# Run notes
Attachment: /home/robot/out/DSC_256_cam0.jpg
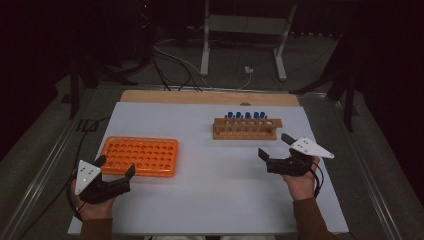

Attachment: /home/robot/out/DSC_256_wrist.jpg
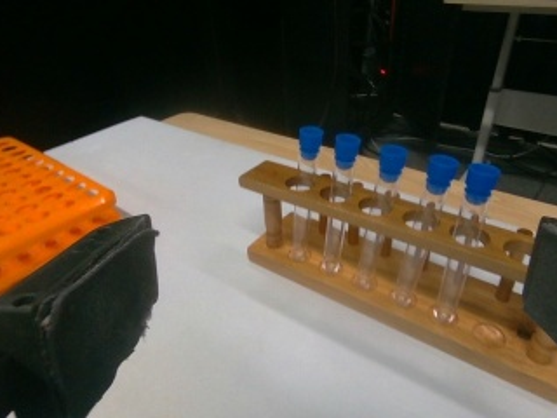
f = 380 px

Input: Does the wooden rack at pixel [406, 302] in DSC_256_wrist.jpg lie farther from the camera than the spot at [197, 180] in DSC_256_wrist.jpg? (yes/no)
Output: No
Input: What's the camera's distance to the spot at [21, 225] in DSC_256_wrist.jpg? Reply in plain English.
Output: That's 319 mm.
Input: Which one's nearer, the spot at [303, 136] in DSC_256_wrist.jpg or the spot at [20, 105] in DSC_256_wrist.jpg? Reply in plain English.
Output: The spot at [303, 136] in DSC_256_wrist.jpg is closer.
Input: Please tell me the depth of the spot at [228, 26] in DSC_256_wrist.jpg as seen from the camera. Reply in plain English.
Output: It's 1542 mm away.
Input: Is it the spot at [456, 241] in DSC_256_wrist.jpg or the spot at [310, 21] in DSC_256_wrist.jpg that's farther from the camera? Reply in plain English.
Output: It's the spot at [310, 21] in DSC_256_wrist.jpg.
